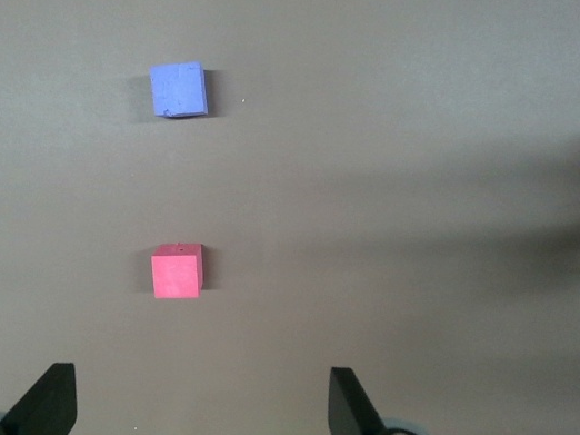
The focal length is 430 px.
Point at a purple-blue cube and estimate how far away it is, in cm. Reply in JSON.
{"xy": [178, 83], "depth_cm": 52.1}
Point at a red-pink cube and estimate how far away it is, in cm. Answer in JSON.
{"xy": [176, 262], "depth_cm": 57.1}
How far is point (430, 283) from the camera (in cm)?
62.5
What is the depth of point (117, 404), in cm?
68.7
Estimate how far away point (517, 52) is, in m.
0.55
